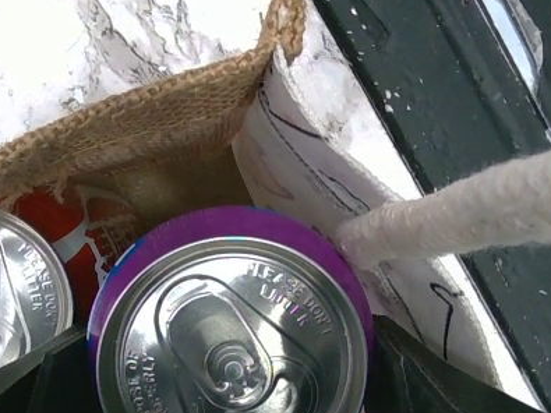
Need depth of the surface at (299, 364) from the camera. Tell me briefly.
The surface at (299, 364) appears at a camera distance of 11.0cm.
The surface at (470, 371) is how far from the camera? Answer in a sentence.
The z-distance from the camera to the surface at (470, 371) is 11.2cm.
What depth does the camera see the surface at (198, 318) at? Answer in a sentence.
Relative to the camera, the surface at (198, 318) sits at a depth of 10.7cm.
How far is the surface at (244, 410) from me, looking through this camera? Answer in a sentence.
The camera's distance to the surface at (244, 410) comes out to 10.7cm.
Is the surface at (175, 317) at a shallower depth than the surface at (373, 52)? True or false?
True.
